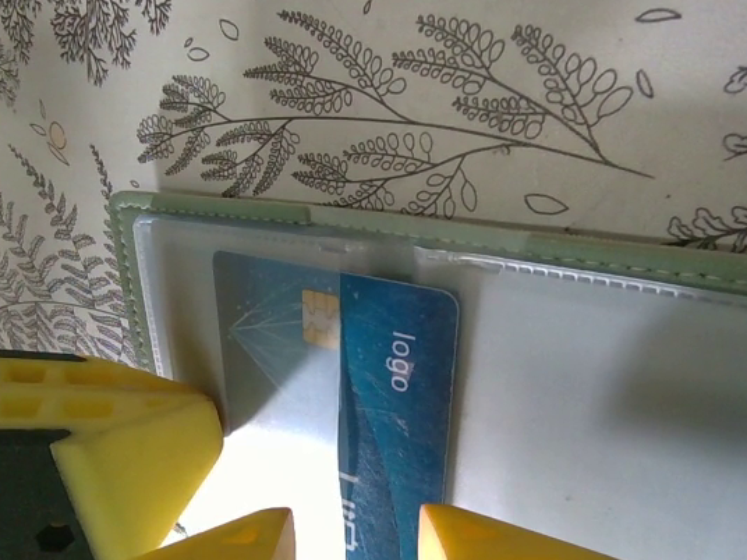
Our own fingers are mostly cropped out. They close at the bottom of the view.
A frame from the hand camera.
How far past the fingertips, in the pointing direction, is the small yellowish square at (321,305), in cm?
Roughly 2.6 cm ahead of the tips.

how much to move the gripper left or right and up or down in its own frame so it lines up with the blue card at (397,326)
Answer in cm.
You'd move 0.7 cm to the right and 3.1 cm up.

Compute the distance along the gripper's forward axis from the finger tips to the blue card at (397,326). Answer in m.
About 0.017 m along the axis.

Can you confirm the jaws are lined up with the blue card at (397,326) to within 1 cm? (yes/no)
no

